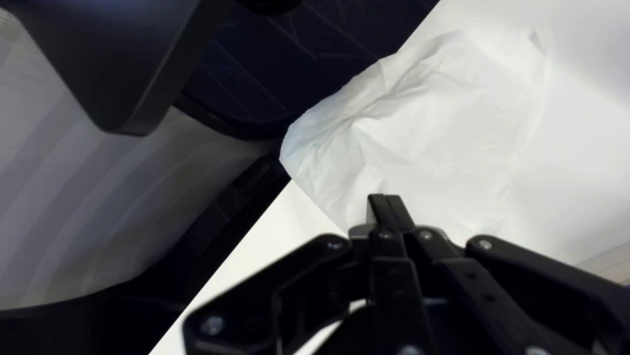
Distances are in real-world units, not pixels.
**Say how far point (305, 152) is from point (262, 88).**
Just about 107.8 centimeters.

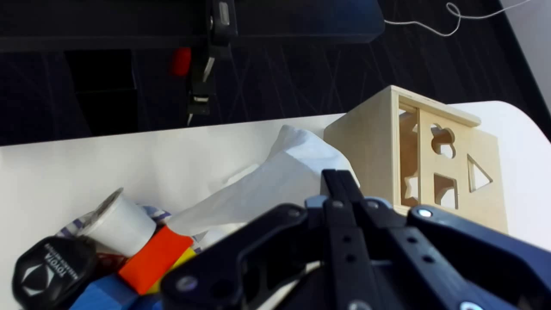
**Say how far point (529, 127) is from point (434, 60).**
Just about 128.9 centimeters.

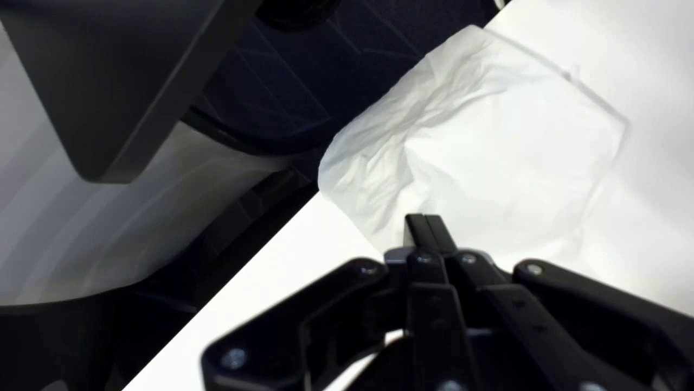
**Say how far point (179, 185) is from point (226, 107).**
Just about 96.0 centimeters.

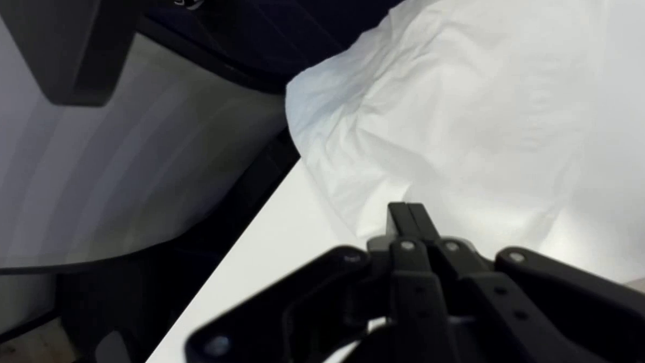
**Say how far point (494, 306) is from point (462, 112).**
Just about 13.6 centimeters.

